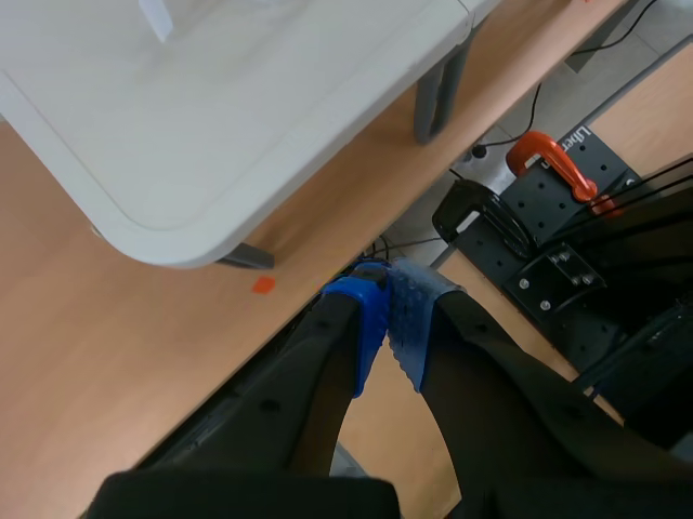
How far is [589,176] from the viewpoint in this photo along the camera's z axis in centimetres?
45.2

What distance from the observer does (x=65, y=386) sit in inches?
20.14

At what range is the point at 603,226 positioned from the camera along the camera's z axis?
32.9cm

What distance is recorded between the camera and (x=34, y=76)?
293 millimetres

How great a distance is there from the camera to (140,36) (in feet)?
0.952

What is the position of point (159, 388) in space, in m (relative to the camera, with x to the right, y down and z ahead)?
(-0.225, 0.143, 0.501)

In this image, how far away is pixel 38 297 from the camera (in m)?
0.523

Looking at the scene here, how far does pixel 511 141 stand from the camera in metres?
1.168

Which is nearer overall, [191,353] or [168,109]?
[168,109]

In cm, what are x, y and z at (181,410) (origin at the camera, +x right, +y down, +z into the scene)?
(-19.8, 16.8, 49.7)

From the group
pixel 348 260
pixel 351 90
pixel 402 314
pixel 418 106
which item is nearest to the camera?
pixel 402 314

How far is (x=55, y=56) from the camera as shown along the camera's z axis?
29.3cm

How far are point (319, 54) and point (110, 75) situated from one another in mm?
145

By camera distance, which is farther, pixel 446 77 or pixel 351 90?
pixel 446 77

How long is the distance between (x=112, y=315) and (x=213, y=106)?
13.63 inches

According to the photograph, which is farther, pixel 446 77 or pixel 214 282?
pixel 214 282

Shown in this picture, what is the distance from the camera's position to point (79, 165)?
0.283m

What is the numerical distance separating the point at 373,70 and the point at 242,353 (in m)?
0.346

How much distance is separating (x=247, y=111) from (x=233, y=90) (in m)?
0.018

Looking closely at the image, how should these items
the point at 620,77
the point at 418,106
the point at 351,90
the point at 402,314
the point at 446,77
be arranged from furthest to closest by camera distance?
the point at 620,77 > the point at 418,106 > the point at 446,77 > the point at 351,90 > the point at 402,314

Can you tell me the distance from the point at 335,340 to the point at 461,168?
3.871ft

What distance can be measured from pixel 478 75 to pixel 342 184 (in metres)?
0.203

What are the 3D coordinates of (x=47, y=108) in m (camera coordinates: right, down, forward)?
(-0.208, -0.110, 0.289)
